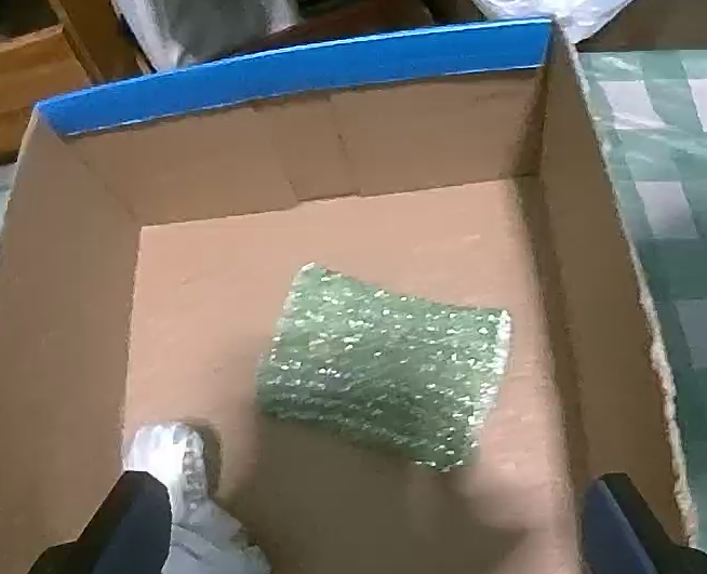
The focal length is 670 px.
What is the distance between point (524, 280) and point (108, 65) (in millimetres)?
660

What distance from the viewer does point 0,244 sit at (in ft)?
0.763

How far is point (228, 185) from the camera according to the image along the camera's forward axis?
322 mm

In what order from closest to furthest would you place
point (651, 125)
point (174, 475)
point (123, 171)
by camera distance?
point (174, 475), point (123, 171), point (651, 125)

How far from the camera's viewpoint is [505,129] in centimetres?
28.8

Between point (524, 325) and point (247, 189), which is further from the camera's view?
point (247, 189)

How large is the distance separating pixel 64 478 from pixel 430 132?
219mm

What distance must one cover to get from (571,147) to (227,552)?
0.207 metres

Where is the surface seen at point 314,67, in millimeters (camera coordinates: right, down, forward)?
(-16, -85, 248)

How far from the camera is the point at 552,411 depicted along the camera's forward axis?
28.0cm

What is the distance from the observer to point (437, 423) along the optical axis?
0.889 feet

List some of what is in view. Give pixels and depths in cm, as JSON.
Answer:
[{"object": "green sparkly sponge cloth", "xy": [383, 370], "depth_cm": 28.4}, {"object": "blue-rimmed cardboard box", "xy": [604, 245], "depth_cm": 21.2}]

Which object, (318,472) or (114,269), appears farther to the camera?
(114,269)

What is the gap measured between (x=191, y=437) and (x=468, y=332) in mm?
127

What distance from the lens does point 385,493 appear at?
0.277 metres

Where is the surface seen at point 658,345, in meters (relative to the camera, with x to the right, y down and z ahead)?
(0.086, 0.016, 0.172)

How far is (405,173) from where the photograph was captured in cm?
32.0

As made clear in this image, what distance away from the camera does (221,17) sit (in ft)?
2.323
